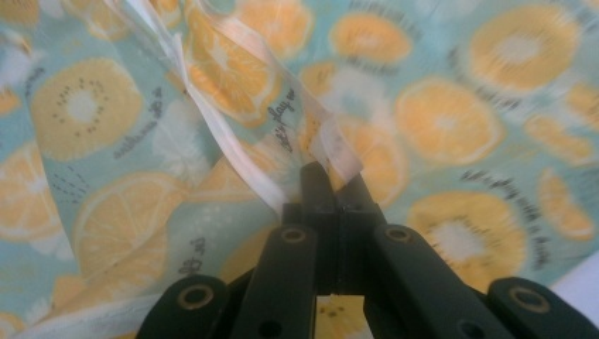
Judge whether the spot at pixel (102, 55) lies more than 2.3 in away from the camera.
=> yes
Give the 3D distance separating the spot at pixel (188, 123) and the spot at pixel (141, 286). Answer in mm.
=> 58 mm
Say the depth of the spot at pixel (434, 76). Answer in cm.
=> 16.7 cm
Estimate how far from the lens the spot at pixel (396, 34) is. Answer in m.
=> 0.180 m
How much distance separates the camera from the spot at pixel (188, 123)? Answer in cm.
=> 11.6 cm
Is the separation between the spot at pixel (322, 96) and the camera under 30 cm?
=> yes
